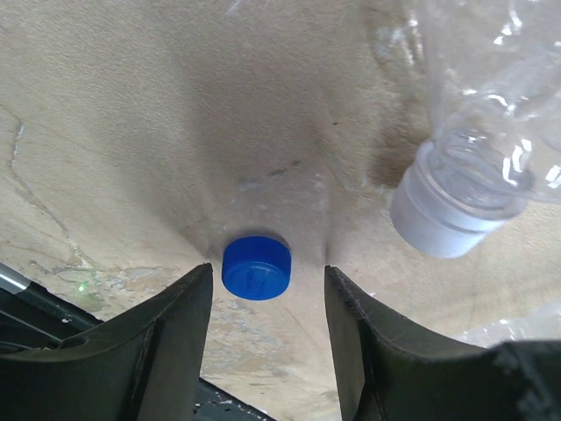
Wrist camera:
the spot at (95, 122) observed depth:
10.9 centimeters
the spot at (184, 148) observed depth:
11.6 centimeters
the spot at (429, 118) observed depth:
10.6 centimeters
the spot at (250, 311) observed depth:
18.4 centimeters
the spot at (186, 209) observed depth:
13.4 centimeters
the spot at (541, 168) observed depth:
11.8 centimeters
